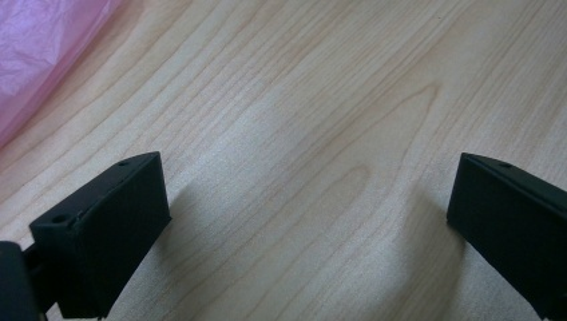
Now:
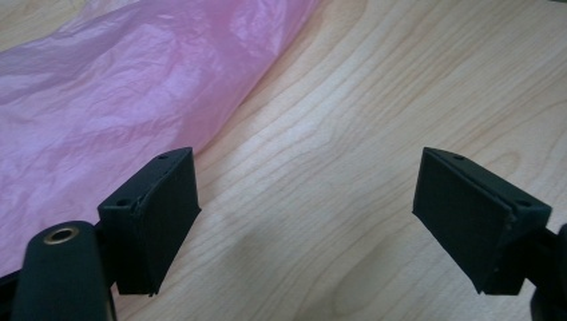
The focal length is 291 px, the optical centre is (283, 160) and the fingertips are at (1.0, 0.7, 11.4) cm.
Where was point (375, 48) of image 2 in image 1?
[205, 42]
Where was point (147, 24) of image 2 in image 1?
out of view
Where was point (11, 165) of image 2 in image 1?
out of view
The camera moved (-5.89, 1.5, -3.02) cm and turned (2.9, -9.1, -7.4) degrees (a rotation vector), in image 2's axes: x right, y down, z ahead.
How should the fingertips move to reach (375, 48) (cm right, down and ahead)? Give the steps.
Same point in image 1: (205, 42)
Lens distortion: small
Corrected for the turn = (205, 42) rotated by (-2.9, 9.1, 7.4) degrees = (268, 56)
Disparity in x = 268 - 375 = -107 px
Pixels from centre = 268 - 283 = -15 px
Depth = (focal length × move right - pixels from centre × move ahead) / disparity = (291 × (-5.89) - (-15) × (-3.02)) / (-107) = (-1713.99 - 45.3) / (-107) = -1759.29 / (-107) = 16.4 cm
Right of the camera = (x - centre x) × depth / focal length = (375 - 283) × 16.4 / 291 = 5.2 cm
Down from the camera = (y - centre y) × depth / focal length = (48 - 160) × 16.4 / 291 = -6.3 cm
Offset = (right, down, depth) - fingertips = (5.2, -6.3, 16.4) - (1.0, 0.7, 11.4) = (4.2, -7.0, 5.0) cm
If I closed now, would that point be between the fingertips? no
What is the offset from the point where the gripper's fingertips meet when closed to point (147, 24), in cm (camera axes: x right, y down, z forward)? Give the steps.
Same point in image 1: out of view, so can't triangulate
Depth by eye ≈ 16.2 cm
Right of the camera = (x - centre x) × depth / focal length = (147 - 283) × 16.2 / 291 = -7.6 cm
Down from the camera = (y - centre y) × depth / focal length = (24 - 160) × 16.2 / 291 = -7.6 cm
Offset = (right, down, depth) - fingertips = (-7.6, -7.6, 16.2) - (1.0, 0.7, 11.4) = (-8.6, -8.3, 4.8) cm
If I closed now, would that point be between the fingertips? no
